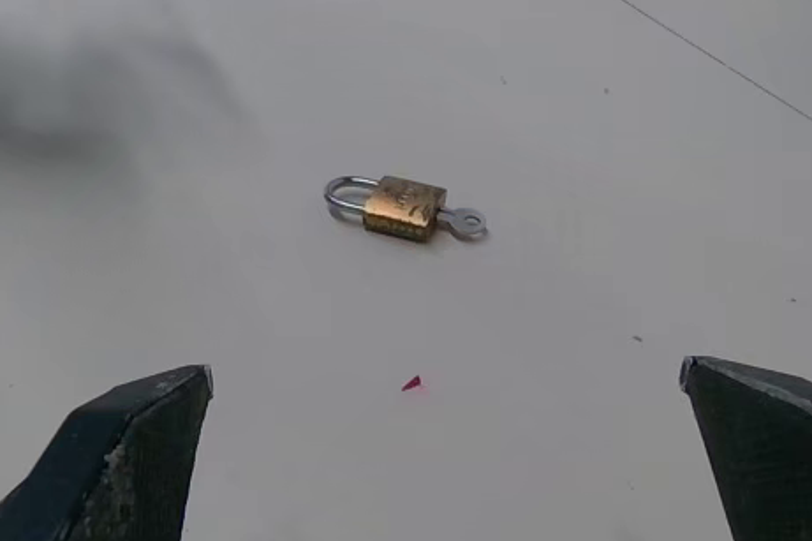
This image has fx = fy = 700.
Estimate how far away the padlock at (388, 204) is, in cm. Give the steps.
Actual size: about 5.9 cm
Opposite edges: (326, 191), (485, 226)
Apparent size = sqrt((485 - 326)^2 + (226 - 191)^2) = 163 px
Depth = focal length * actual size / apparent size = 700 * 5.9 / 163 = 25.3 cm
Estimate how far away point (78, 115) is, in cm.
29.3
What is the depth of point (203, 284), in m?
0.22
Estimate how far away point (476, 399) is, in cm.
19.0
